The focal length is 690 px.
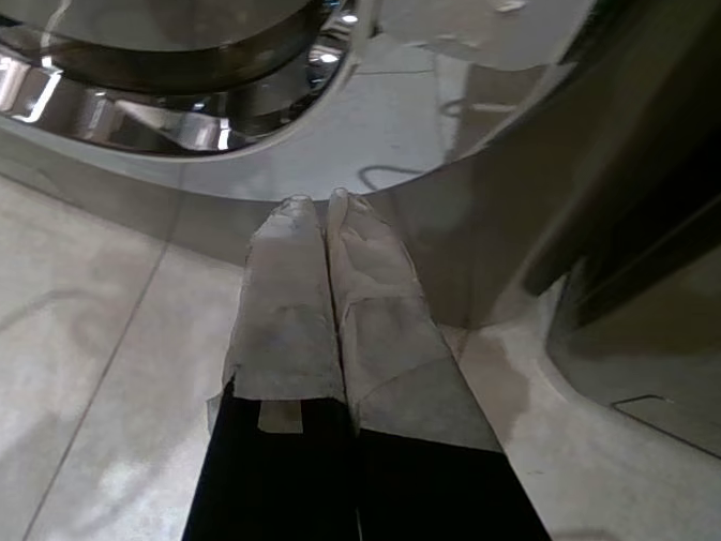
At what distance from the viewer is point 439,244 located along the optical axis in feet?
1.567

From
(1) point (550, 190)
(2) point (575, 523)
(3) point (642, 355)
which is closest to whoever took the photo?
(1) point (550, 190)

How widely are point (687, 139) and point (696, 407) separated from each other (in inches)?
11.58

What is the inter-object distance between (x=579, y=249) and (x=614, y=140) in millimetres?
169

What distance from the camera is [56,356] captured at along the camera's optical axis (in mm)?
724

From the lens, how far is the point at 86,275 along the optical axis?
746 millimetres

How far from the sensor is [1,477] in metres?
0.692

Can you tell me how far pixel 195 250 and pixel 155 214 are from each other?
0.103 meters

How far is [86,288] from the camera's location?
2.435 feet

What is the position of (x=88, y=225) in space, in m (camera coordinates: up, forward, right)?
(0.052, 0.759, -0.311)

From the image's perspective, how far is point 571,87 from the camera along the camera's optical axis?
0.916 feet

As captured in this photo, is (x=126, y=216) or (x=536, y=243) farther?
(x=126, y=216)

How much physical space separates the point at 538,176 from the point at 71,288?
56.6cm

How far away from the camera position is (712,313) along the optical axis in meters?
0.414

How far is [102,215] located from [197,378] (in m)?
0.207

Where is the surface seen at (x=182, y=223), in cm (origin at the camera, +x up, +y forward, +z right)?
(4.5, 63.4, -16.7)

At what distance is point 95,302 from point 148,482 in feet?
0.658

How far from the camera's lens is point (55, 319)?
0.734 m

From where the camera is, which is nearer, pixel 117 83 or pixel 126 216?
pixel 117 83

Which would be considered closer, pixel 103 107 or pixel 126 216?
pixel 103 107

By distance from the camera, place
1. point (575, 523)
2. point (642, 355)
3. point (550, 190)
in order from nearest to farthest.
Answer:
point (550, 190)
point (642, 355)
point (575, 523)

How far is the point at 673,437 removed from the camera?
2.313 ft

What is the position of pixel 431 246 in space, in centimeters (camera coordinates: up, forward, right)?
(1.7, 48.5, 4.6)
